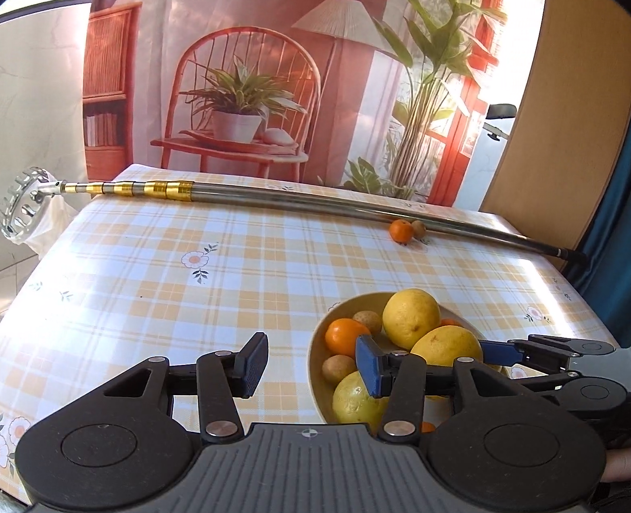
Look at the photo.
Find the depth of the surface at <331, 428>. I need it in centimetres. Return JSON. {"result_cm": 5.9}
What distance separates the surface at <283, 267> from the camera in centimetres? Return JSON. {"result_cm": 34.3}
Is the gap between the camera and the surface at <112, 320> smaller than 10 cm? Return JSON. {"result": false}
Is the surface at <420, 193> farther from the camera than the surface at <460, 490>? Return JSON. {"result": true}
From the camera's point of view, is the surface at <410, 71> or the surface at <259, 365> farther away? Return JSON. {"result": "surface at <410, 71>"}
